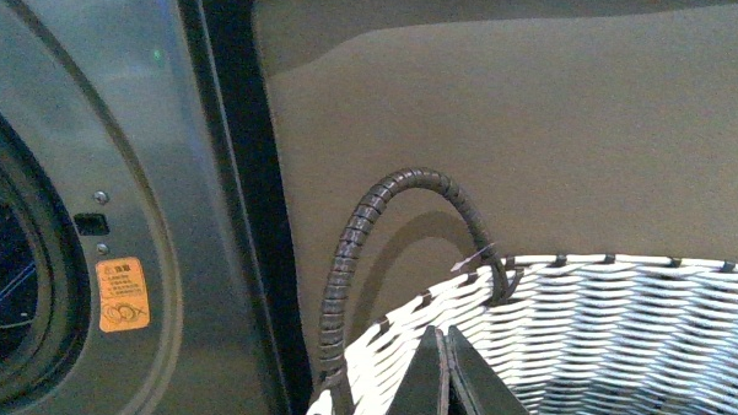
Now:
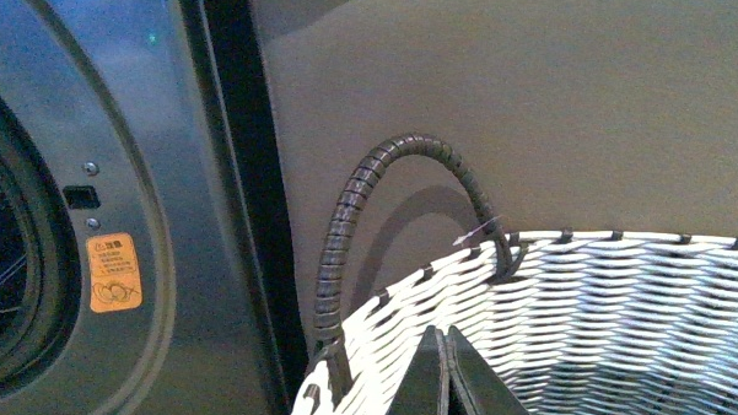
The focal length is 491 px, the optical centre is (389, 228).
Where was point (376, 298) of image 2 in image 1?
[377, 326]
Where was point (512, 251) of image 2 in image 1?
[508, 274]
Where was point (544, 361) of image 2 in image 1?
[540, 377]
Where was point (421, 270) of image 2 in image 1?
[420, 297]
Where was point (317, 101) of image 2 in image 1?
[319, 131]
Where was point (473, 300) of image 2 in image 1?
[470, 321]
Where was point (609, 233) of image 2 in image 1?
[602, 257]
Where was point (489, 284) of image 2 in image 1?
[485, 306]
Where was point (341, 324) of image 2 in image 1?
[344, 354]
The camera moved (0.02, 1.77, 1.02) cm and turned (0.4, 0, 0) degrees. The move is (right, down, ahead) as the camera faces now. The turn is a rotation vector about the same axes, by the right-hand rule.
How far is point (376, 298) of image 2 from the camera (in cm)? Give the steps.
Same point in image 1: (377, 326)
Lens distortion: small
Without the rotation = (377, 326) rotated by (-0.4, 0, 0) degrees = (377, 330)
Parallax in y = 330 - 298 = 32 px
Pixels from centre = 330 - 228 = 102 px
Depth = (focal length * move down - pixels from centre * move ahead) / parallax = (491 * 1.77 - 102 * 1.02) / 32 = (869.07 - 104.04) / 32 = 765.03 / 32 = 23.9 cm
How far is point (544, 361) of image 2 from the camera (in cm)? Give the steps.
Same point in image 1: (540, 377)
Lens distortion: small
Without the rotation = (540, 377) rotated by (-0.4, 0, 0) degrees = (540, 381)
Parallax in y = 381 - 361 = 20 px
Pixels from centre = 381 - 228 = 153 px
Depth = (focal length * move down - pixels from centre * move ahead) / parallax = (491 * 1.77 - 153 * 1.02) / 20 = (869.07 - 156.06) / 20 = 713.01 / 20 = 35.7 cm
